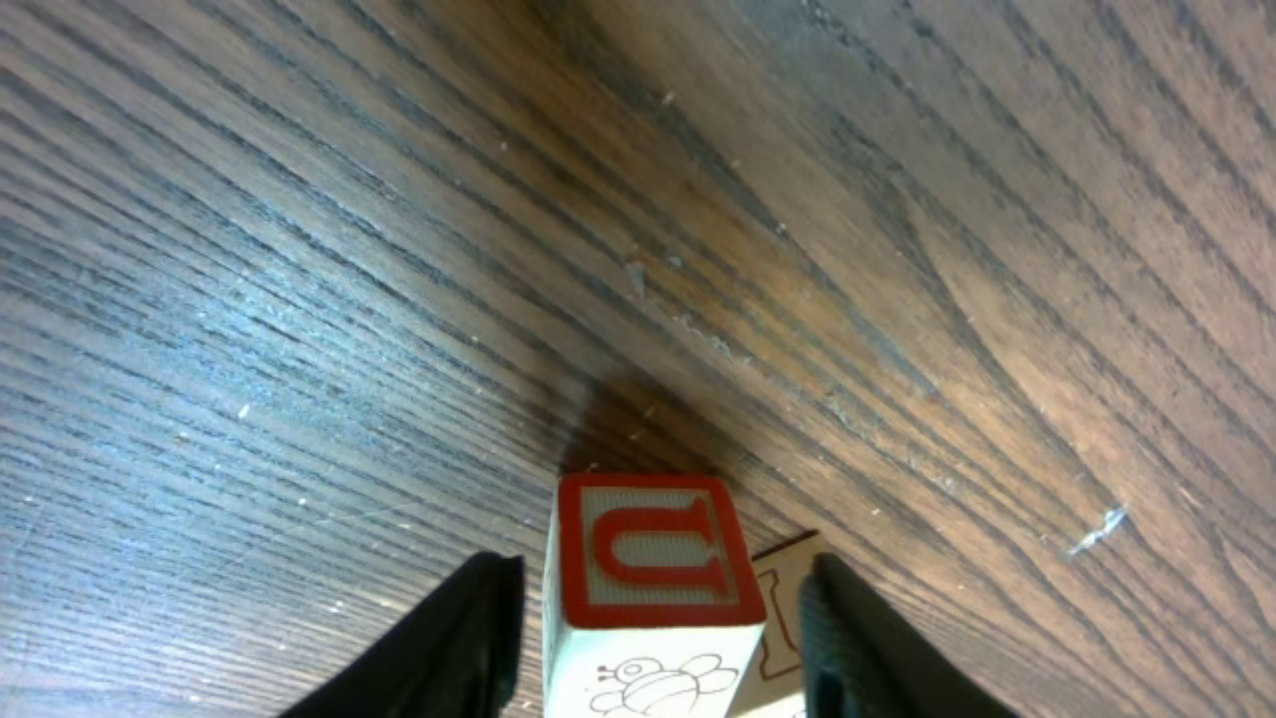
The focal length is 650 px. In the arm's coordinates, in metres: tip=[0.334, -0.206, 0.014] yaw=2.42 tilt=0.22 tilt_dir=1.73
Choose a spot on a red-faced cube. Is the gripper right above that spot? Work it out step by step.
Red-faced cube: pixel (652, 597)
Spot straight below the gripper: (633, 589)
Error right in the image ≈ 0.002 m
Error up in the image ≈ 0.004 m
Image right, in the arm's axes = (cos(yaw), sin(yaw)) = (cos(2.42), sin(2.42)) = (-0.751, 0.661)
Image up, in the arm's axes = (-sin(yaw), cos(yaw)) = (-0.661, -0.751)
Move = error right × image right + error up × image up = 0.002 × (-0.751, 0.661) + 0.004 × (-0.661, -0.751) = (-0.004, -0.002) m
Goal = tip + move = (0.334, -0.206) + (-0.004, -0.002) = (0.330, -0.208) m
Length of the move = √((-0.004)² + (-0.002)²) = 0.004 m
Lined up (within 0.02 m)? 0.004 < 0.02, so yes
